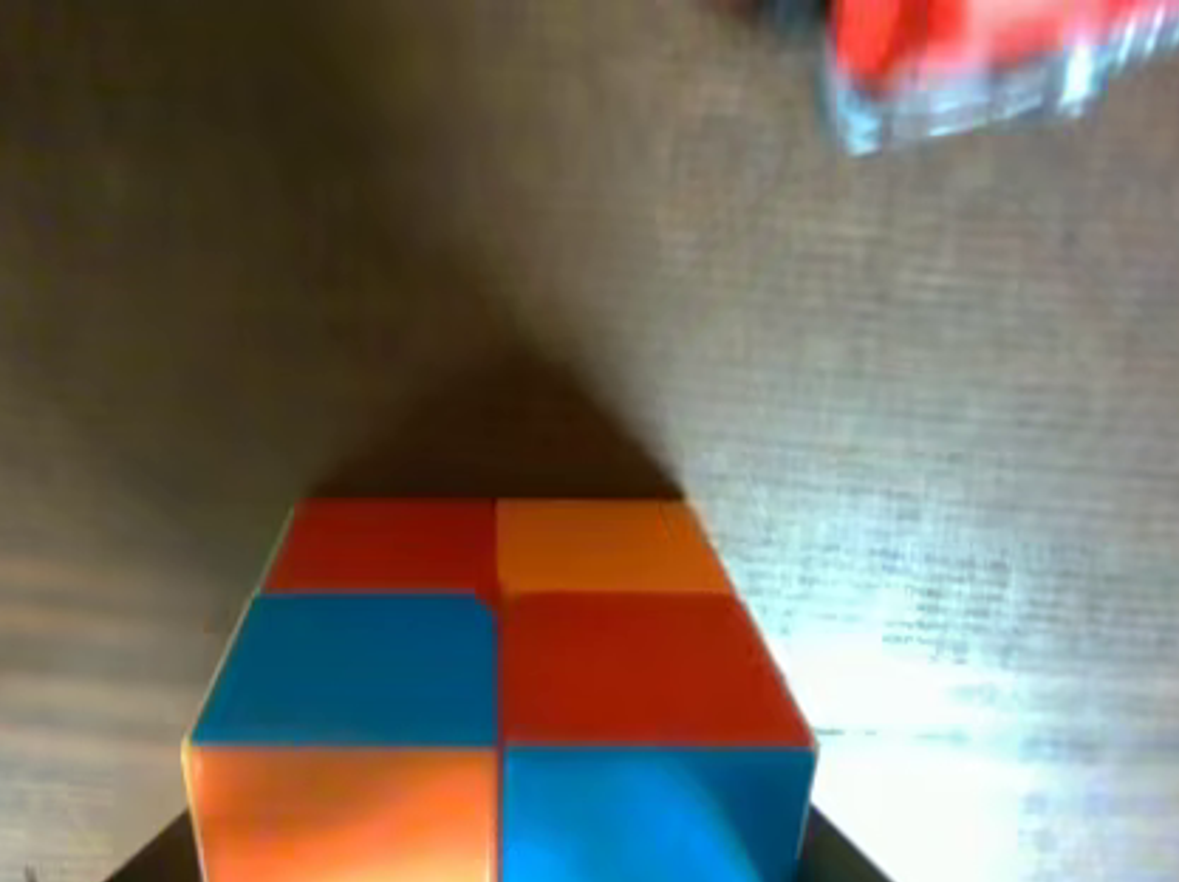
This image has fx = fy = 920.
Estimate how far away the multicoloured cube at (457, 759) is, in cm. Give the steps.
Real size ≈ 4.9 cm
Endpoints: (185, 759), (812, 759)
Apparent size = 812 - 185 = 627 px
Depth = focal length * real size / apparent size = 920 * 4.9 / 627 = 7.2 cm
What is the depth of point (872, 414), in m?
0.112
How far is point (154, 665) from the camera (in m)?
0.127
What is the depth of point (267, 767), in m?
0.072
